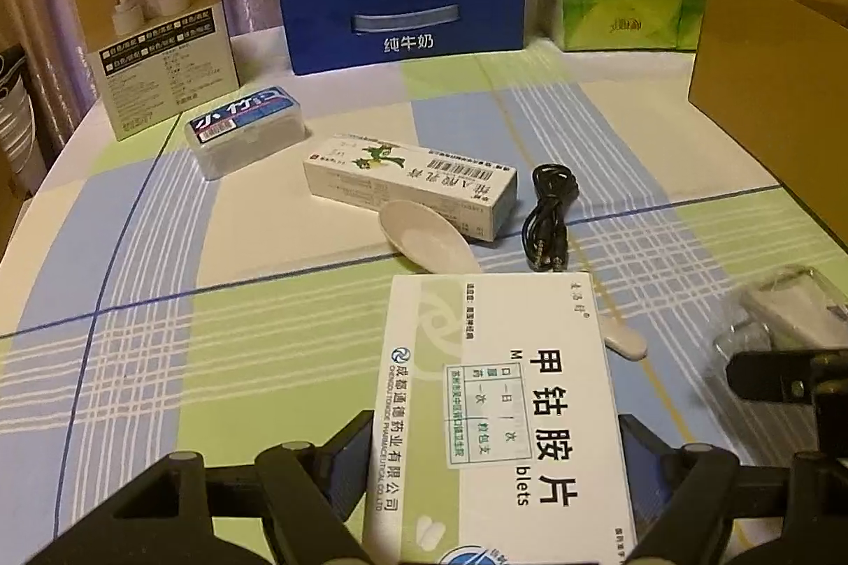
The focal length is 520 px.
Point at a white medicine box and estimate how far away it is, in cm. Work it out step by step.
Pixel: (504, 403)
Endpoints: (373, 419), (617, 426)
Size in pixels = √((617 − 373)² + (426 − 419)²) = 244 px
Real size ≈ 6.8 cm
Depth = focal length × real size ÷ size in pixels = 520 × 6.8 ÷ 244 = 14.5 cm
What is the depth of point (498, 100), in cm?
40.5
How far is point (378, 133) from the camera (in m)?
0.370
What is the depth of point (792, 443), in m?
0.203
